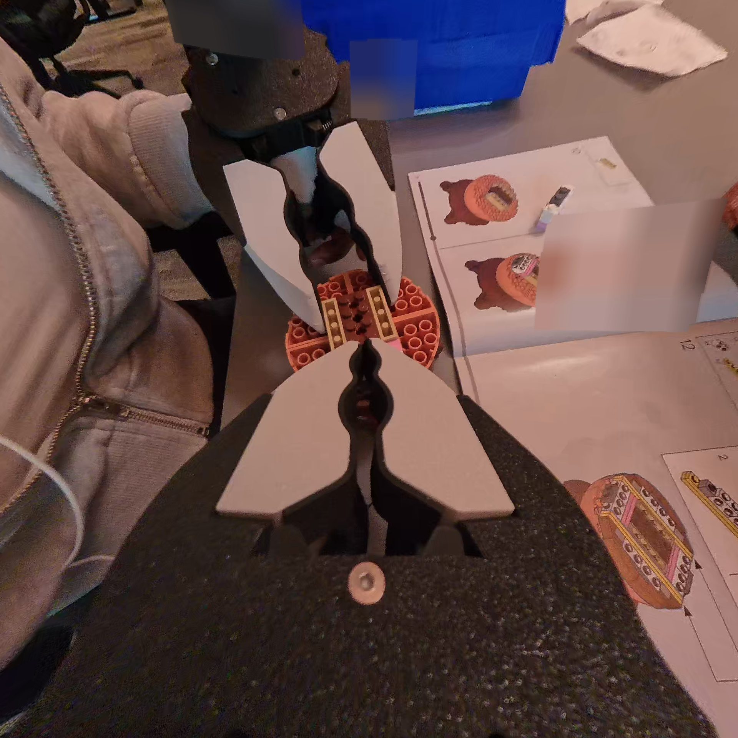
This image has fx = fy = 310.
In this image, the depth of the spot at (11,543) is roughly 14.7 centimetres.
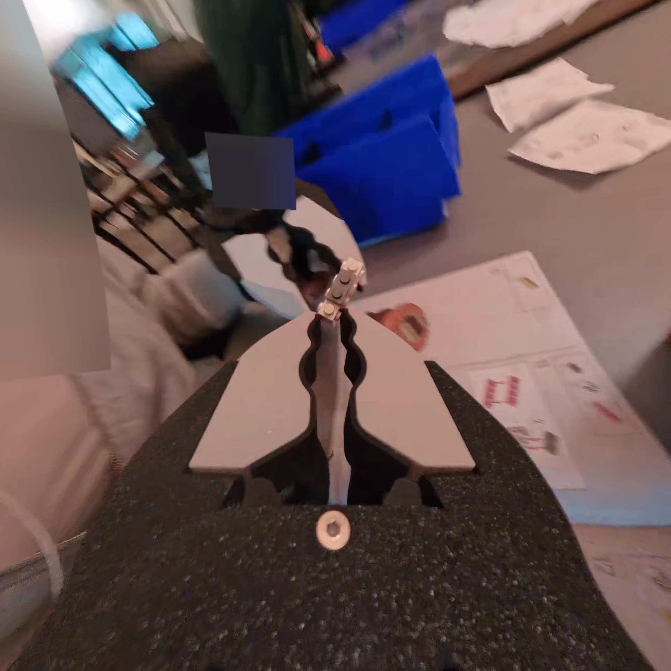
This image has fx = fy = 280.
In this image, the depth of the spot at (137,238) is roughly 269.4 centimetres.
